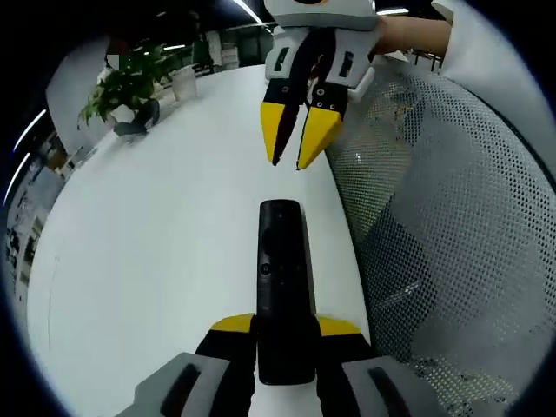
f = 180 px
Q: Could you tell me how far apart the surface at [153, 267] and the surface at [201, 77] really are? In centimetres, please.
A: about 141.5 centimeters
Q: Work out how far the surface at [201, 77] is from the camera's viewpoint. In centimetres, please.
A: about 90.8 centimeters
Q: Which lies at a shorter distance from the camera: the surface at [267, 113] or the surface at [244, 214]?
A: the surface at [267, 113]
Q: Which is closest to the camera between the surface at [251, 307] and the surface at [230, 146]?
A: the surface at [251, 307]
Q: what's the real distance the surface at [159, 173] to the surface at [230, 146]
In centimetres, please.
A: about 13.0 centimeters
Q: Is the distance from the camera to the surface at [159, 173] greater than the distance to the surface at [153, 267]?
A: yes
